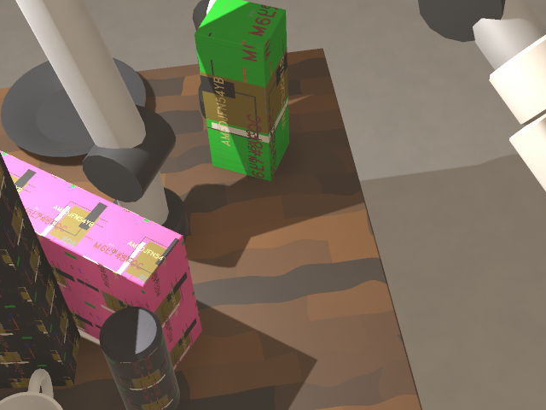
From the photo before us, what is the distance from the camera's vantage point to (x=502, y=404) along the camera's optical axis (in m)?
1.461

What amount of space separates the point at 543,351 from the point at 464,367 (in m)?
0.151

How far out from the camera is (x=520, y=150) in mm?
636

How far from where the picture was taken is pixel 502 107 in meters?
1.903

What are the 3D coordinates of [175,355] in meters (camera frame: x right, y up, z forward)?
(-0.095, -0.146, 0.812)

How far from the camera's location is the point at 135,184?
0.796 m

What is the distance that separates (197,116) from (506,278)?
0.837m

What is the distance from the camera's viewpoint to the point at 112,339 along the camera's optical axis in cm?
69.7

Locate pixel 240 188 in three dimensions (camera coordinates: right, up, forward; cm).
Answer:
(-3.8, 1.9, 96.6)

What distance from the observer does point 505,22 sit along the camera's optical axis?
2.079ft

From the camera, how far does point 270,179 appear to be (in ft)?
3.177

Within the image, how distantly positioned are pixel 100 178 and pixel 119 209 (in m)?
0.086

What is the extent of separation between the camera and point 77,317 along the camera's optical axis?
2.735ft

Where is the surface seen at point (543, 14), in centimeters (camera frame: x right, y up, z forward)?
(68.1, 48.0, 209.7)

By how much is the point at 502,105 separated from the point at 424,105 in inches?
7.02

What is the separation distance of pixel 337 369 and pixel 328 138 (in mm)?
306

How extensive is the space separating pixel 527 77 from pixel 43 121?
628mm

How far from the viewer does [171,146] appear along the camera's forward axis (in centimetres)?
83.4
